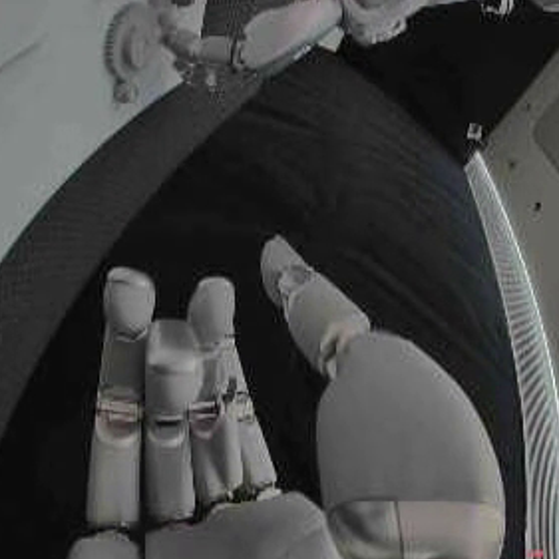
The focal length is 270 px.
Report the depth value at the spot at pixel (82, 209). I need it in mm. A rough figure will do.
Answer: 235
So how far is the spot at pixel (82, 209) from the spot at pixel (259, 333) in mm? A rough figure will do.
Answer: 524
Please determine whether the spot at pixel (259, 333) is closer to the camera than the spot at pixel (60, 223).
Answer: No
Can you see whether the spot at pixel (392, 74) or the spot at pixel (136, 187) is farther from the camera?
Answer: spot at pixel (392, 74)
Depth estimate for the spot at pixel (480, 158), please. I need it in mm. A rough figure will do.
Answer: 1769
Give the 3D distance separating the spot at pixel (392, 74) and the spot at pixel (60, 223). I need it in mm. A rough figure will do.
Answer: 2240
The spot at pixel (315, 116): less than 800 millimetres from camera?
Answer: No
